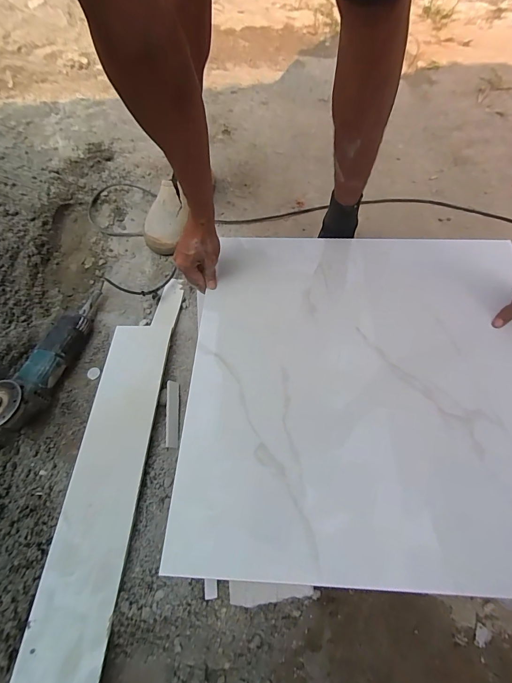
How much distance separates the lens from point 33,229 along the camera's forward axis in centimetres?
83.6

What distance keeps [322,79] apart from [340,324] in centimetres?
103.8

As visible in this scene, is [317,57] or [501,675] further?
[317,57]

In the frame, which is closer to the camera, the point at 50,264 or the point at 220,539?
the point at 220,539

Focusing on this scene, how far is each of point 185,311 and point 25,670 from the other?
0.598 metres

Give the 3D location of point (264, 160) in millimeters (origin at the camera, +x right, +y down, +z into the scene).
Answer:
(27, -500, 967)

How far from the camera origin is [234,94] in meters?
1.144

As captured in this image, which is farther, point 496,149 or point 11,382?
point 496,149

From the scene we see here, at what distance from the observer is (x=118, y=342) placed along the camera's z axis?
2.248 feet

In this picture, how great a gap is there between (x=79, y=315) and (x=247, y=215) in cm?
45.7

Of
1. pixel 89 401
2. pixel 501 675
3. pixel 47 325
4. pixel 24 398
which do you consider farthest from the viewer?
pixel 47 325

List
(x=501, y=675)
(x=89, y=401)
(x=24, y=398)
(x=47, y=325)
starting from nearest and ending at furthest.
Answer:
(x=501, y=675)
(x=24, y=398)
(x=89, y=401)
(x=47, y=325)

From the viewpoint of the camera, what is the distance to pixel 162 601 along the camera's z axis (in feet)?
1.506

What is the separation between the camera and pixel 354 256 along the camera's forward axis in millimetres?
662

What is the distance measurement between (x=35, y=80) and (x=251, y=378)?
1408mm

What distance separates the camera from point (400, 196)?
0.909 meters

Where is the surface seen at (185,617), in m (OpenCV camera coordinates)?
(-0.096, 0.378, 0.451)

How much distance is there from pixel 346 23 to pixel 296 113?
27.99 inches

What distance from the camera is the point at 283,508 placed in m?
0.460

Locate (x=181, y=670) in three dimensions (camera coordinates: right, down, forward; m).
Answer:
(-0.098, 0.438, 0.436)

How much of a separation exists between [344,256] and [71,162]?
2.758 feet

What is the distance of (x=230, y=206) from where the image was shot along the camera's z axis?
889 mm

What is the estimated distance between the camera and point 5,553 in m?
0.522
